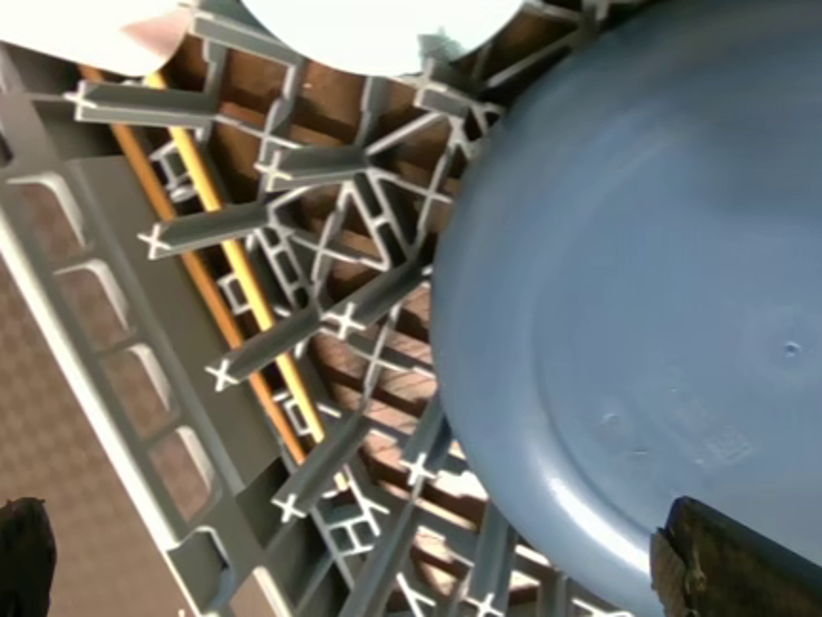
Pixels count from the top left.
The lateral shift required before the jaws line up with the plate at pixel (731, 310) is 9.6 cm right.
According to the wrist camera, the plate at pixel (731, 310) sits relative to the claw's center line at 1.1 cm up.
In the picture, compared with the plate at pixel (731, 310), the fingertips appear lower.
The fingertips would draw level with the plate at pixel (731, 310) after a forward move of 6.9 cm.
